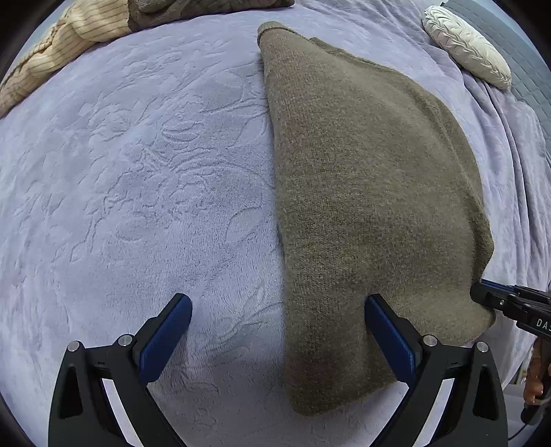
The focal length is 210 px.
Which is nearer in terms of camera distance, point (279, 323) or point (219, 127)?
point (279, 323)

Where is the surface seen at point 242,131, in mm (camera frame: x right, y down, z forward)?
(-25, -74, 138)

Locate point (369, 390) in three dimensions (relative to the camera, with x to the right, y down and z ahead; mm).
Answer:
(59, 100, 99)

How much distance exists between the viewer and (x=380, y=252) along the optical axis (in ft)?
0.349

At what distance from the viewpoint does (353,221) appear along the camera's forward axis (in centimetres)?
10.4

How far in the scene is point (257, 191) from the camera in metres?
0.122

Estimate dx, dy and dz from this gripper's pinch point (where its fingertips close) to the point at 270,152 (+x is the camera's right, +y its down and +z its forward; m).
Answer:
(-0.004, -0.090, 0.005)

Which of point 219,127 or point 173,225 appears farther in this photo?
point 219,127

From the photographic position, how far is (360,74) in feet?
0.447

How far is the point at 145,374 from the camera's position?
0.051 metres

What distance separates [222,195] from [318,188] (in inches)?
2.14

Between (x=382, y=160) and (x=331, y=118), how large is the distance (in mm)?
40

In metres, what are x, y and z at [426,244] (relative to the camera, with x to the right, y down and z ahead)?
(0.096, 0.007, 0.112)

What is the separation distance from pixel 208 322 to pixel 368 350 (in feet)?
0.304

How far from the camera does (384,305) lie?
0.302 ft

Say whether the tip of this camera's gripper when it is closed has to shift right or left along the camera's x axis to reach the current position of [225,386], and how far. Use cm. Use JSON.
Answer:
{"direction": "left", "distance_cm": 2.9}

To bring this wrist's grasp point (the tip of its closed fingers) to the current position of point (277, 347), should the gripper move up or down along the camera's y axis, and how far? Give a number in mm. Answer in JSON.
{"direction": "down", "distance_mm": 28}

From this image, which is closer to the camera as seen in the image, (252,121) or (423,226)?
(423,226)

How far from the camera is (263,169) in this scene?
0.420 ft

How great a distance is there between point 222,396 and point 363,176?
0.150m

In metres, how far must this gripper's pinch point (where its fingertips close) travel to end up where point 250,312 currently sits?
0.028

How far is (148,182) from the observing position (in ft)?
0.386

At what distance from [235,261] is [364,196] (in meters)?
0.077

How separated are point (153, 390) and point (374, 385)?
141 mm

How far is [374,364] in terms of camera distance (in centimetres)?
10.0
